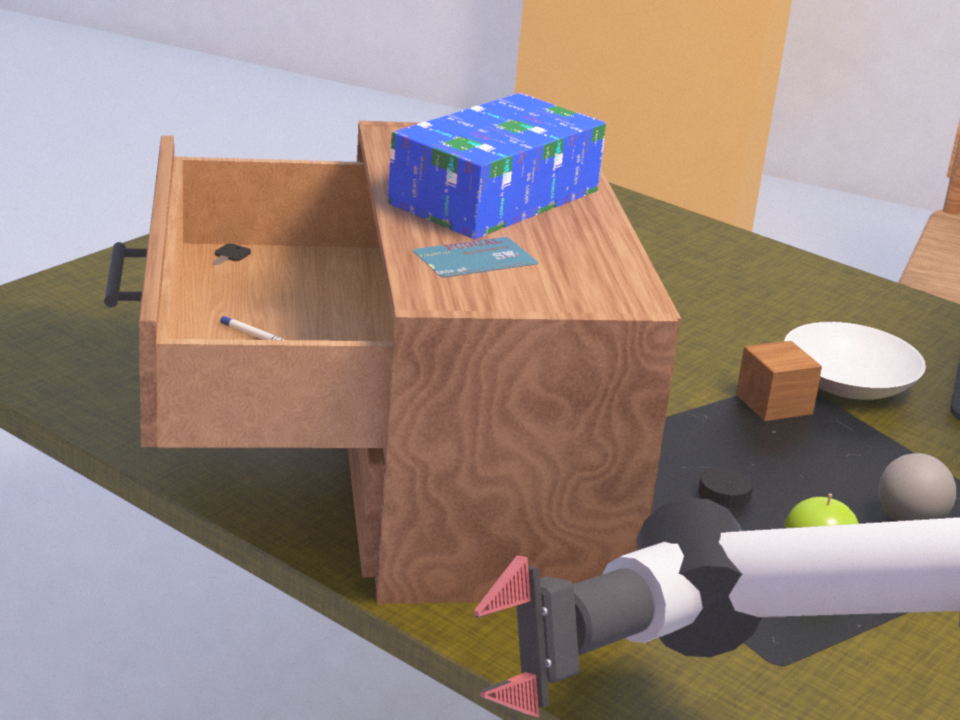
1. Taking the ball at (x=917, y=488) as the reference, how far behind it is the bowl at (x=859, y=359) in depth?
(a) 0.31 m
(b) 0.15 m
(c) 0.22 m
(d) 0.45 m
(a)
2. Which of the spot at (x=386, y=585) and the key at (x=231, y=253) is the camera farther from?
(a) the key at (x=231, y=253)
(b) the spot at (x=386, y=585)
(a)
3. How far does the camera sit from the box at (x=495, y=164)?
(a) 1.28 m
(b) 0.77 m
(a)
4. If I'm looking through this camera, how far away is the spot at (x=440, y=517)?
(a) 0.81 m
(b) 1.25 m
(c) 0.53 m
(b)
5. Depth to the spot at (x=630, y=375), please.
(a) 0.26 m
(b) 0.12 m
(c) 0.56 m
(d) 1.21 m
(d)
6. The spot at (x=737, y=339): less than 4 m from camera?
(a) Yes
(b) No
(a)
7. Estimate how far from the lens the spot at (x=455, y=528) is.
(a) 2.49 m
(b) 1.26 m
(b)
